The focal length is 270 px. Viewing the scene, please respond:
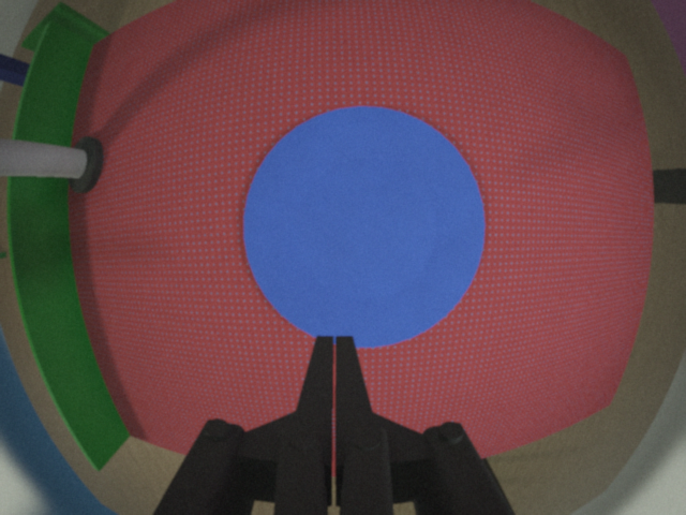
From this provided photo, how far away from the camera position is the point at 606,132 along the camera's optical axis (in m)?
0.251

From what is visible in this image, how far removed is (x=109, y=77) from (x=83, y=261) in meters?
0.308

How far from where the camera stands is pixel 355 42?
0.248 m

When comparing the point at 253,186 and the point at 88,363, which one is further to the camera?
the point at 88,363

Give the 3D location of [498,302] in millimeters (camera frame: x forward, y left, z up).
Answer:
(295, -197, -56)

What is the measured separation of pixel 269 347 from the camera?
1.005 ft

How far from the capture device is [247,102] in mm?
261

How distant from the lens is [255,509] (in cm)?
137.7

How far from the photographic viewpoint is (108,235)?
287mm

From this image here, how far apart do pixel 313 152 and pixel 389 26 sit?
20.1 cm

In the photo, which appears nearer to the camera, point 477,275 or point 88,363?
point 477,275

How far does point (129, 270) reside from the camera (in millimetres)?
294

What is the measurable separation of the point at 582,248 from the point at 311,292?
0.390 metres

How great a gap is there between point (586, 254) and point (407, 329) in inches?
12.02

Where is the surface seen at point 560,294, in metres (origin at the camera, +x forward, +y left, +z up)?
(0.293, -0.312, -0.053)

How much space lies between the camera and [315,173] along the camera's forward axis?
26.9 centimetres
